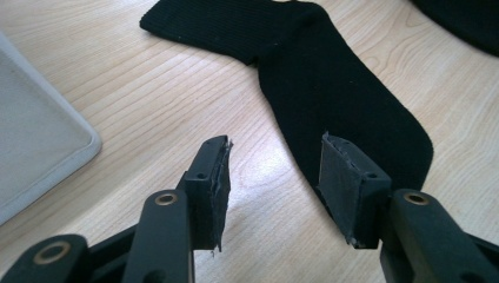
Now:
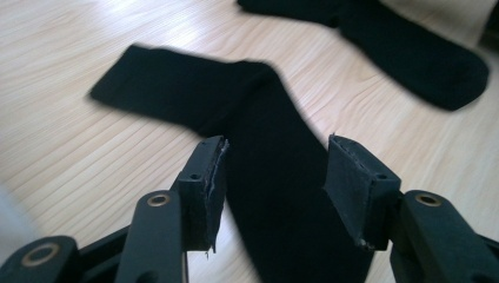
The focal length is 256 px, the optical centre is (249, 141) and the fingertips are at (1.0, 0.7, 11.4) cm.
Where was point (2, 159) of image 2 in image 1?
[62, 75]
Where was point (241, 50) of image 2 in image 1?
out of view
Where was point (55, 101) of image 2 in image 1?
[108, 29]
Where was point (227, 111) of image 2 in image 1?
[276, 44]
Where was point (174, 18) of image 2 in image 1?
out of view
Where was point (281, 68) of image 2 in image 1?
[329, 11]
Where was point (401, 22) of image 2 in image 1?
out of view
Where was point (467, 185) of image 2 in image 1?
out of view
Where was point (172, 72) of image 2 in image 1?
[219, 8]
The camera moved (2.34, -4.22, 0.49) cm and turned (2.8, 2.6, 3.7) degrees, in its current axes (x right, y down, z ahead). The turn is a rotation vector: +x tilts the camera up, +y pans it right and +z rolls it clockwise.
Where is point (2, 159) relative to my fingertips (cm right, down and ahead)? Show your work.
Same point in image 1: (62, 75)
Lens distortion: small
Without the rotation = (62, 75) rotated by (-2.8, -2.6, -3.7) degrees = (42, 99)
Disparity in y = 99 − 159 = -60 px
Pixels from centre = 99 − 141 = -42 px
Depth = (focal length × move down − pixels from centre × move ahead) / disparity = (256 × (-4.22) − (-42) × 0.49) / (-60) = (-1080.32 − (-20.58)) / (-60) = -1059.74 / (-60) = 17.7 cm
Right of the camera = (x − centre x) × depth / focal length = (2 − 249) × 17.7 / 256 = -17.1 cm
Down from the camera = (y − centre y) × depth / focal length = (159 − 141) × 17.7 / 256 = 1.2 cm
From the fingertips = (right, down, depth) − fingertips = (-17.1, 1.2, 17.7) − (1.0, 0.7, 11.4) = (-18.1, 0.5, 6.3) cm
Is that point where the fingertips would close? no
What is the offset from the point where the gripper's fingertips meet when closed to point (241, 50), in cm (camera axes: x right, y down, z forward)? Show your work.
Same point in image 1: out of view, so can't triangulate
Depth by eye ≈ 23.7 cm
Right of the camera = (x − centre x) × depth / focal length = (241 − 249) × 23.7 / 256 = -0.7 cm
Down from the camera = (y − centre y) × depth / focal length = (50 − 141) × 23.7 / 256 = -8.4 cm
From the fingertips = (right, down, depth) − fingertips = (-0.7, -8.4, 23.7) − (1.0, 0.7, 11.4) = (-1.7, -9.1, 12.3) cm
Is that point where the fingertips would close? no
